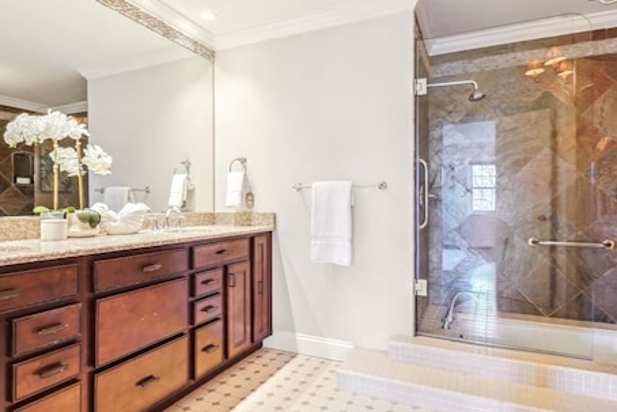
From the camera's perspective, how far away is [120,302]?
5.23ft

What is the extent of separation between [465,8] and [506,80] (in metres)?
0.64

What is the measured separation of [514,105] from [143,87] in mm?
2670

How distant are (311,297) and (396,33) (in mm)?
1834

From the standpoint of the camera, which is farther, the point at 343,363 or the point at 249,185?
the point at 249,185

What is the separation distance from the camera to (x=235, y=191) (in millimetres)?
2804

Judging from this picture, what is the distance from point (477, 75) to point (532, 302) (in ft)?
5.79

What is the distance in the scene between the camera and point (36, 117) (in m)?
1.85

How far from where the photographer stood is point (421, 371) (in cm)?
225

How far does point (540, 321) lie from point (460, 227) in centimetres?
83

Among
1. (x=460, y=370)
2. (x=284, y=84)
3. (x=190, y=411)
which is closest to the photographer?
(x=190, y=411)

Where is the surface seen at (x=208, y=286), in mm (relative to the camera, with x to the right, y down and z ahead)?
(-570, 456, 2165)

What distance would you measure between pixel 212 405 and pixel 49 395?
0.87 meters

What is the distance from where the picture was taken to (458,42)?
3212mm

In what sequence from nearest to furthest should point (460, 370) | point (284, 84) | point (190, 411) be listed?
point (190, 411) < point (460, 370) < point (284, 84)

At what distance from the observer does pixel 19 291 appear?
4.01 ft

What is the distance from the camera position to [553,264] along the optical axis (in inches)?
115

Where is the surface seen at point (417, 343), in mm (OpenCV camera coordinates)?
(657, 835, 2393)

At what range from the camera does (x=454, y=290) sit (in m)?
3.06

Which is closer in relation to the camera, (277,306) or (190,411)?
(190,411)

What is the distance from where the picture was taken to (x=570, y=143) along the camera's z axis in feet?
9.72

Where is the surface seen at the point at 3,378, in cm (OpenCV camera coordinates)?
(-97, 55, 117)
